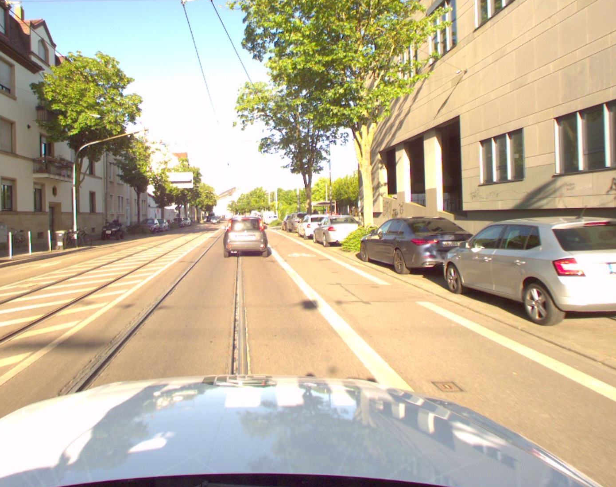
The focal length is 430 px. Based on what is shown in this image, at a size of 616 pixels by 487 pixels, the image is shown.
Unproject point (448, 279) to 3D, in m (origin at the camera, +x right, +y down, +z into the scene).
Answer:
(2.76, 0.70, 9.55)

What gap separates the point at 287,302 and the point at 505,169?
1171 centimetres

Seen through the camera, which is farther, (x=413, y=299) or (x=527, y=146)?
(x=527, y=146)

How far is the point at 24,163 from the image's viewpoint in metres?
21.5

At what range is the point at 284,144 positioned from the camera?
28848 mm

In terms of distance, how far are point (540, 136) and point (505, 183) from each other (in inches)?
86.7

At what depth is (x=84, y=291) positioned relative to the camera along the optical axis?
27.6 feet

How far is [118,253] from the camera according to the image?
17667 mm

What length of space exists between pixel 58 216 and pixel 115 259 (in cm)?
1516

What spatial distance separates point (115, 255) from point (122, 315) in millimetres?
11350

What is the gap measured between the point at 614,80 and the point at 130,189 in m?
43.4

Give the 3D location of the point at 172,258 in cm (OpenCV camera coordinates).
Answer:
(-493, 55, 1490)

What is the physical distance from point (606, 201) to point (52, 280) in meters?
14.1

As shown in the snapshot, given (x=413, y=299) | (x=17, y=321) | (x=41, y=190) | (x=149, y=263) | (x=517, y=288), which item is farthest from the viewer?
(x=41, y=190)

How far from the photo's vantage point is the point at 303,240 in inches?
983

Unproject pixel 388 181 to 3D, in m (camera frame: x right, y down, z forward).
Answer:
(5.73, -4.67, 33.80)

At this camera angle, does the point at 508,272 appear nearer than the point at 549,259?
No

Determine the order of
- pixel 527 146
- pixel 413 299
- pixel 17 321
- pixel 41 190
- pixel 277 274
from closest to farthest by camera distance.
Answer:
pixel 17 321, pixel 413 299, pixel 277 274, pixel 527 146, pixel 41 190

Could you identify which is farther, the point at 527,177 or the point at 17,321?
the point at 527,177

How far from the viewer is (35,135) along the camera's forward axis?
2274cm

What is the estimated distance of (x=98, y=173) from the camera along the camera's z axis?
112ft

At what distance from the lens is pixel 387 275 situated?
37.8 feet

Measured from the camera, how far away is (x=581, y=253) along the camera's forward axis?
22.4 feet
